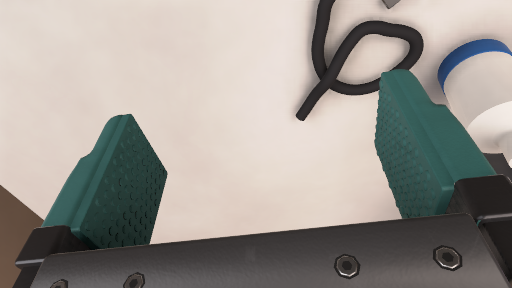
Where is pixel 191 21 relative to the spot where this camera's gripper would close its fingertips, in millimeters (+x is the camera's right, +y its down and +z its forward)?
(-70, -125, 207)

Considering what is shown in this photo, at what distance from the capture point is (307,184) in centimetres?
53.3

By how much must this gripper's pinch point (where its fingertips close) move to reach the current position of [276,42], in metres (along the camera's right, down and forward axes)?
(0.022, -0.108, 0.224)

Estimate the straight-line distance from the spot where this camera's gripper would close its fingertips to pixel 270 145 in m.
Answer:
0.34

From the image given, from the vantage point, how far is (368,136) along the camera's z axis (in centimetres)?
45.6

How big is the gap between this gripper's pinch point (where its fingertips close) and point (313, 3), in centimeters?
24.5

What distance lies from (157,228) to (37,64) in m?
0.37

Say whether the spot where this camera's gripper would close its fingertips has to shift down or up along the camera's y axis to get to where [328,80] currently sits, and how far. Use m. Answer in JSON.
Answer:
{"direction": "up", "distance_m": 0.066}

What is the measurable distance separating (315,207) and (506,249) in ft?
1.74

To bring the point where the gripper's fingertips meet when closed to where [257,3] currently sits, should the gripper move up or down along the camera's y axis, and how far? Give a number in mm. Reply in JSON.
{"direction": "up", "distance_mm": 139}

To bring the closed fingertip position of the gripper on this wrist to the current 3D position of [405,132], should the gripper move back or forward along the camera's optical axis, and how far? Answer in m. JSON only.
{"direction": "back", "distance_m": 0.038}

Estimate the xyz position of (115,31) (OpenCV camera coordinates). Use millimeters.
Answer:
(-154, -123, 346)

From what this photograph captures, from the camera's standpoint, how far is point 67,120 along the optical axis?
0.43 m

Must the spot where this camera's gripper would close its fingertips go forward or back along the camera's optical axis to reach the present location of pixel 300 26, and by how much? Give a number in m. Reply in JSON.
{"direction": "forward", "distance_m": 0.211}

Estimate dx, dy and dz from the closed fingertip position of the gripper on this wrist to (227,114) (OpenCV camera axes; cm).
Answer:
(-4.0, -3.4, 29.6)

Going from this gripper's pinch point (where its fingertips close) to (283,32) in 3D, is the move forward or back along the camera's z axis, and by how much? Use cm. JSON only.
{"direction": "forward", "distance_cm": 21.5}

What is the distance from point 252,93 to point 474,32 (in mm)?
258

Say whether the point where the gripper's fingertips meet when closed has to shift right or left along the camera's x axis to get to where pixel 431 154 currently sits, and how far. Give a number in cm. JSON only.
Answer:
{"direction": "right", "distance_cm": 4.5}

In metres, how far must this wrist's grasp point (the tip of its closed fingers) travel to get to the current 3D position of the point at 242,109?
0.29

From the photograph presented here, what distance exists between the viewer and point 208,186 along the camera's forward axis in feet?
1.76
